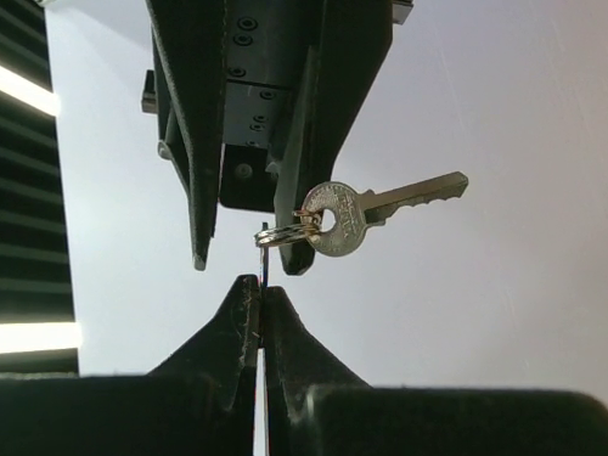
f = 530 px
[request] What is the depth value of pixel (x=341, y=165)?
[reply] around 31.4 in
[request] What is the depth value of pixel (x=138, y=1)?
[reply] around 37.3 in
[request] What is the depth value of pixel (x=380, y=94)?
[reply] around 31.4 in
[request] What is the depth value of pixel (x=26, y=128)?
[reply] around 90.1 in
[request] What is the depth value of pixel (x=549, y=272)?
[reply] around 27.6 in
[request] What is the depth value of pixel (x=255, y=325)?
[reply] around 4.2 in
